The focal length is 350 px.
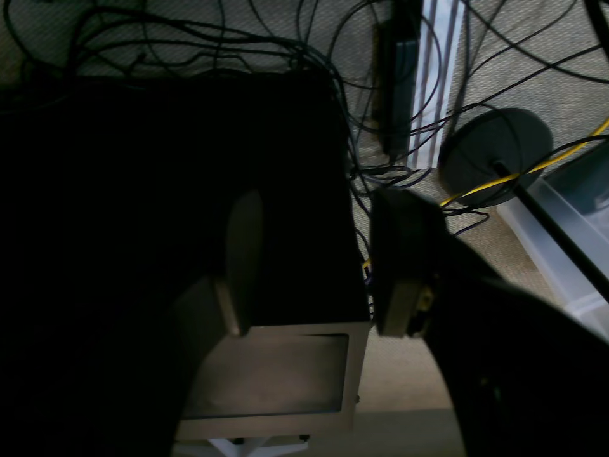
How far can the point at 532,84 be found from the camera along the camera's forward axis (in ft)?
1.877

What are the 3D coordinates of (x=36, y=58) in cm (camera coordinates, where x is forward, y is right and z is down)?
(56.1, -41.9, -26.5)

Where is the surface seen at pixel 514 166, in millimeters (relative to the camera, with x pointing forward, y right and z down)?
(629, 398, -117)

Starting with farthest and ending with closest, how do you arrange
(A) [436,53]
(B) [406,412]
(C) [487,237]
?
(B) [406,412] > (C) [487,237] > (A) [436,53]

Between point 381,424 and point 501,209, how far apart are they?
91.7cm

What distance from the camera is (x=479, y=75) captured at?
1.848ft

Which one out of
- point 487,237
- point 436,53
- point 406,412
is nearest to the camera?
point 436,53

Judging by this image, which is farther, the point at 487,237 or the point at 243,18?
the point at 487,237

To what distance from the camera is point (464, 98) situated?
1.909 ft

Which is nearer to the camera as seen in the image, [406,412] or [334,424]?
[334,424]

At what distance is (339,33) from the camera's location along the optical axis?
52.0cm

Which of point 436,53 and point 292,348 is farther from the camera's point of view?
point 436,53

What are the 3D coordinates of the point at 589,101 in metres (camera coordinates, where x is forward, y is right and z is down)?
(0.590, 0.514, -0.229)

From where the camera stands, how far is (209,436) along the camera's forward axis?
338 millimetres

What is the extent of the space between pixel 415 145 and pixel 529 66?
0.224m

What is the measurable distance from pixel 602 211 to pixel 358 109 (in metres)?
0.565

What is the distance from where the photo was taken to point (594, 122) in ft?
2.010

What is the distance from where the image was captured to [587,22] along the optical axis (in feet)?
1.698

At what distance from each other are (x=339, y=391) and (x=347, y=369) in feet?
0.118

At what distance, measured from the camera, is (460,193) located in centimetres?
66.2

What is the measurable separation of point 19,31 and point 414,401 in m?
1.353

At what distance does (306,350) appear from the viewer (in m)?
0.249

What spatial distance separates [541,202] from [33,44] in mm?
927
